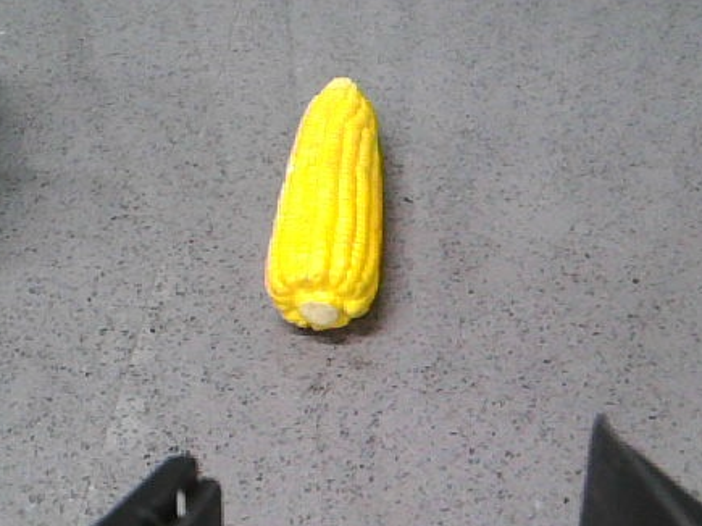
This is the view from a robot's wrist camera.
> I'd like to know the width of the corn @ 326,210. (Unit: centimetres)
Roughly 5.1 cm.
